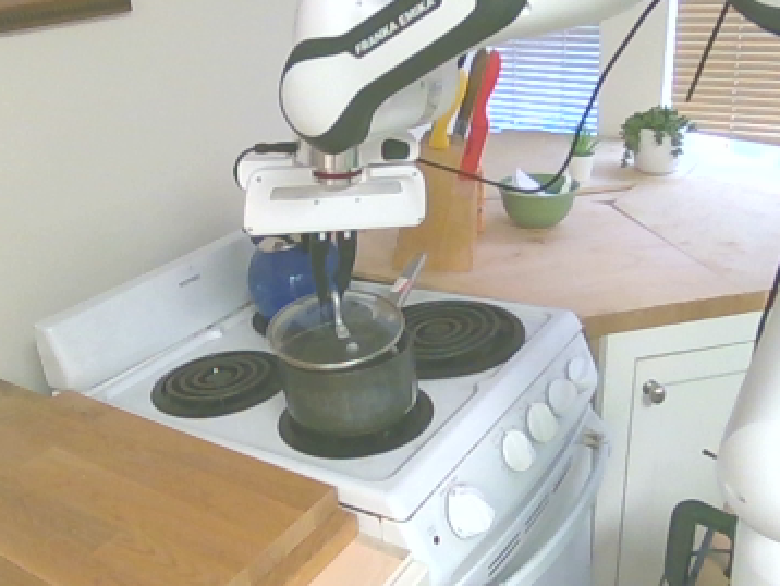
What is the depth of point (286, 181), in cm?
91.0
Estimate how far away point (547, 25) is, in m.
0.650
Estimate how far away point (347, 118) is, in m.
0.732
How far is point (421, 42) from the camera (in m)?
0.670
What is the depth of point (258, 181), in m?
0.904
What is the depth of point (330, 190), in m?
0.926
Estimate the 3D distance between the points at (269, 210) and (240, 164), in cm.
5.5
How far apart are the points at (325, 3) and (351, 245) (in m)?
0.261
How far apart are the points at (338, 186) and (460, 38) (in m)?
0.298
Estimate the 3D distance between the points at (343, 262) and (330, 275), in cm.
2.1
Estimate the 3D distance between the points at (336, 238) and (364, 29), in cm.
30.4
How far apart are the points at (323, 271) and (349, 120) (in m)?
0.268
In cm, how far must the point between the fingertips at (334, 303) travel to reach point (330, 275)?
4.4
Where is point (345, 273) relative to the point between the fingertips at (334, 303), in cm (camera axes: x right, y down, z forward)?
1.3, -3.4, -2.8
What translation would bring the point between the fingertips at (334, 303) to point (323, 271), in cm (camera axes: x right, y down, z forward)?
-1.2, -3.6, -3.4
